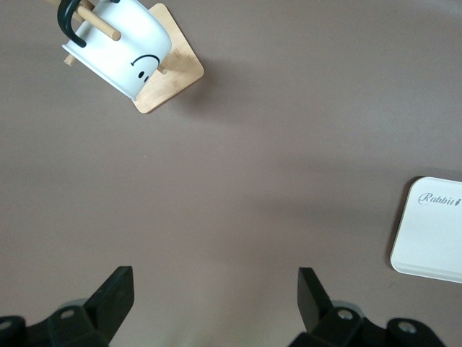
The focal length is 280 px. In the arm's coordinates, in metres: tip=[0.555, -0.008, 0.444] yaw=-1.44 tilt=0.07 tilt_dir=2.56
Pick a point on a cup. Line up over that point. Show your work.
Cup: at (125, 61)
Spot straight below the gripper: (238, 176)
Gap right in the picture: about -0.108 m
Gap up in the picture: about 0.167 m
Picture right, in the arm's axes = (cos(yaw), sin(yaw)) = (cos(-1.44), sin(-1.44)) = (0.130, -0.991)
Picture up, in the arm's axes = (-sin(yaw), cos(yaw)) = (0.991, 0.130)
Move = gap right * picture right + gap up * picture up = -0.108 * (0.130, -0.991) + 0.167 * (0.991, 0.130) = (0.151, 0.129) m
New position = tip + move = (0.555, -0.008) + (0.151, 0.129) = (0.706, 0.121) m
Length of the move = sqrt(0.151^2 + 0.129^2) = 0.199 m
Already lined up (within 0.02 m)? 0.199 >= 0.02, so no
